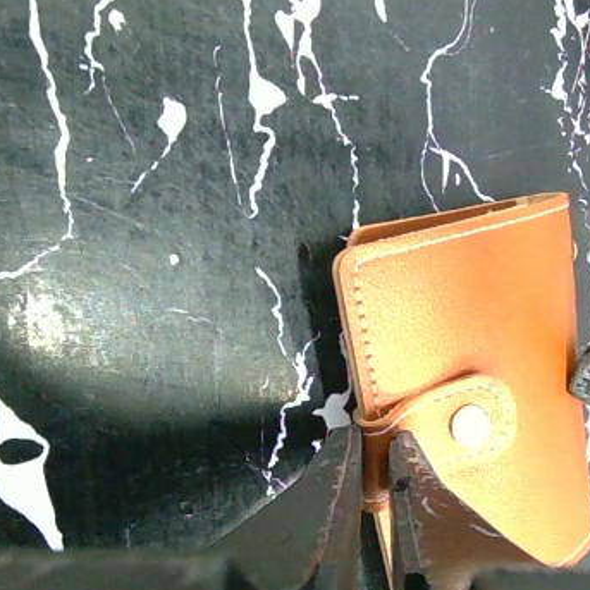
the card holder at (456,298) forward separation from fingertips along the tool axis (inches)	1
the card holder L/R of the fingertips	right
